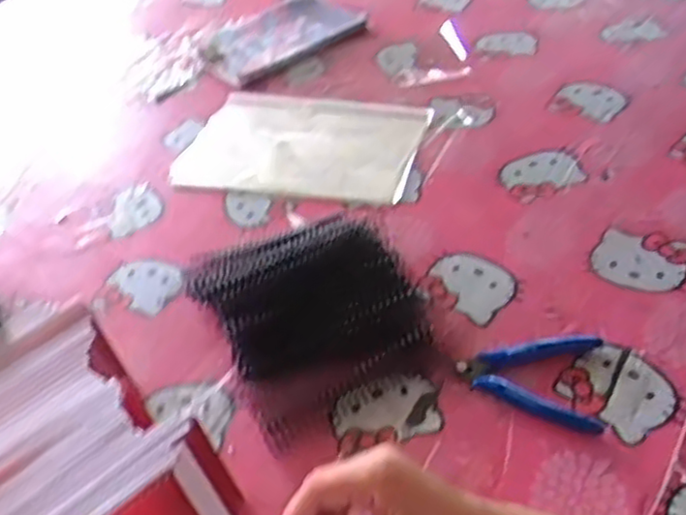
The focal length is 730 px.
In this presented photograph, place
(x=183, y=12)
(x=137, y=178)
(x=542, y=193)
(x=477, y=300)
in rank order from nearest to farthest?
(x=477, y=300)
(x=542, y=193)
(x=137, y=178)
(x=183, y=12)

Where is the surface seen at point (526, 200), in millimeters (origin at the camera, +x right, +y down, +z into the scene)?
(178, -55, 709)

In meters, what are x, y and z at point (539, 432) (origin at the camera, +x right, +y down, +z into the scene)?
(0.141, 0.126, 0.525)

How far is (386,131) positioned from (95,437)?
0.474 metres

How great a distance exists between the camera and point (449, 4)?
107.1cm

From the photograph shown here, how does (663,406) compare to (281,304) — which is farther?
(281,304)

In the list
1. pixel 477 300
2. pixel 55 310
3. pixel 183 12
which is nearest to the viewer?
pixel 55 310

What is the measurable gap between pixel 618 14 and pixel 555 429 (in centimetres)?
76.9

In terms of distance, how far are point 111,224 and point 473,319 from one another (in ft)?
1.279

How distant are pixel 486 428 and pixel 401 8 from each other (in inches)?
28.33

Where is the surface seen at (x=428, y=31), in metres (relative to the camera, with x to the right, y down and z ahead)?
(0.125, -0.330, 1.064)

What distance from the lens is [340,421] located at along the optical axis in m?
0.548

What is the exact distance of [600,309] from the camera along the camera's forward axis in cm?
59.9

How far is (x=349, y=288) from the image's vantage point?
59.9 cm

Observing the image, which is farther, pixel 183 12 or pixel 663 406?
pixel 183 12

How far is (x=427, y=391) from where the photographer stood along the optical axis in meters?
0.560

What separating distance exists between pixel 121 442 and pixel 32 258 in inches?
13.05

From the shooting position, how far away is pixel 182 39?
102.3 cm

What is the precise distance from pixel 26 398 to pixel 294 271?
0.225m

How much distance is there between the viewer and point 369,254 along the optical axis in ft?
2.018

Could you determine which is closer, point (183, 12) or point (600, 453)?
point (600, 453)

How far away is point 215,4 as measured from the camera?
1135mm

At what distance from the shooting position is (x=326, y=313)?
23.33 inches
